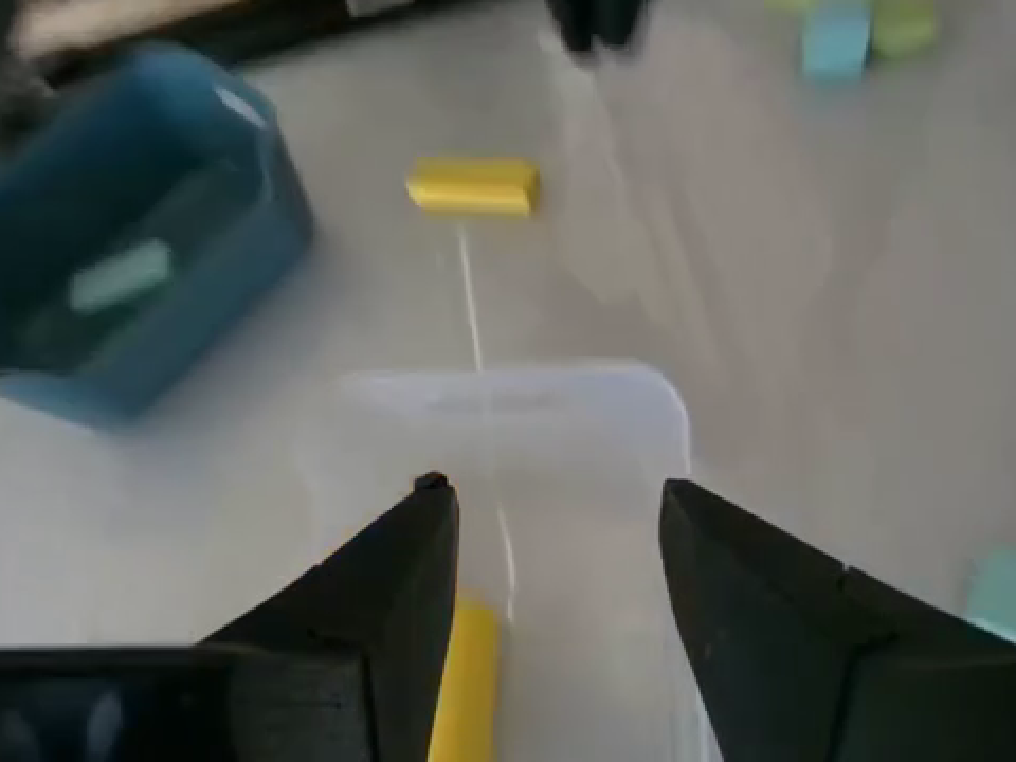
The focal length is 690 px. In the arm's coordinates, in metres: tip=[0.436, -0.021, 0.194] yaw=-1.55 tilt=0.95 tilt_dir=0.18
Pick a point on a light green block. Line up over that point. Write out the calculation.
Light green block: pixel (904, 30)
Where the gripper would land: (633, 696)
Offset right in the image ≈ 0.187 m
Offset up in the image ≈ 0.327 m
Image right, in the arm's axes = (cos(yaw), sin(yaw)) = (cos(-1.55), sin(-1.55)) = (0.021, -1.000)
Image up, in the arm's axes = (-sin(yaw), cos(yaw)) = (1.000, 0.021)
Move = offset right * image right + offset up * image up = 0.187 * (0.021, -1.000) + 0.327 * (1.000, 0.021) = (0.331, -0.180) m
Goal = tip + move = (0.436, -0.021) + (0.331, -0.180) = (0.767, -0.201) m
Distance to move = sqrt(0.331^2 + (-0.180)^2) = 0.377 m
Lined up before moving (within 0.02 m)? 0.377 >= 0.02, so no
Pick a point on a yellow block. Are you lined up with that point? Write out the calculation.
Yellow block: pixel (481, 187)
Where the gripper would land: (633, 696)
Offset right in the image ≈ -0.054 m
Offset up in the image ≈ 0.260 m
Image right, in the arm's axes = (cos(yaw), sin(yaw)) = (cos(-1.55), sin(-1.55)) = (0.021, -1.000)
Image up, in the arm's axes = (-sin(yaw), cos(yaw)) = (1.000, 0.021)
Move = offset right * image right + offset up * image up = -0.054 * (0.021, -1.000) + 0.260 * (1.000, 0.021) = (0.259, 0.059) m
Goal = tip + move = (0.436, -0.021) + (0.259, 0.059) = (0.695, 0.038) m
Distance to move = sqrt(0.259^2 + 0.059^2) = 0.266 m
Lined up (within 0.02 m)? 0.266 >= 0.02, so no
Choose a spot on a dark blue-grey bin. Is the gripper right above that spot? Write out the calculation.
Dark blue-grey bin: pixel (157, 168)
Where the gripper would land: (633, 696)
Offset right in the image ≈ -0.264 m
Offset up in the image ≈ 0.313 m
Image right, in the arm's axes = (cos(yaw), sin(yaw)) = (cos(-1.55), sin(-1.55)) = (0.021, -1.000)
Image up, in the arm's axes = (-sin(yaw), cos(yaw)) = (1.000, 0.021)
Move = offset right * image right + offset up * image up = -0.264 * (0.021, -1.000) + 0.313 * (1.000, 0.021) = (0.307, 0.271) m
Goal = tip + move = (0.436, -0.021) + (0.307, 0.271) = (0.743, 0.250) m
Distance to move = sqrt(0.307^2 + 0.271^2) = 0.409 m
Lined up (within 0.02 m)? 0.409 >= 0.02, so no
